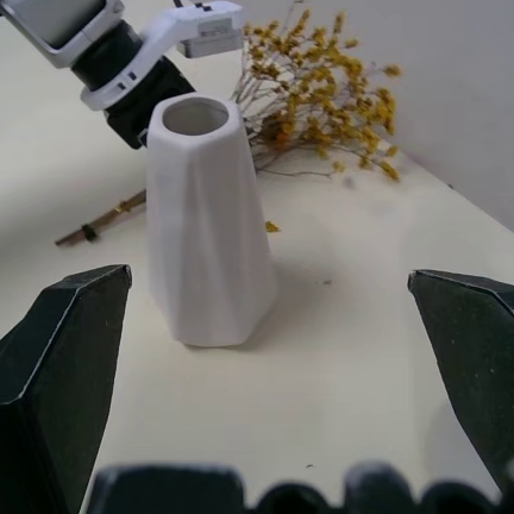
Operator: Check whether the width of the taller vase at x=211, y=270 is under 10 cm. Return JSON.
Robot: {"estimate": true}
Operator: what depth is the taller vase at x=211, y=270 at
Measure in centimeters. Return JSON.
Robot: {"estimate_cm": 24.2}
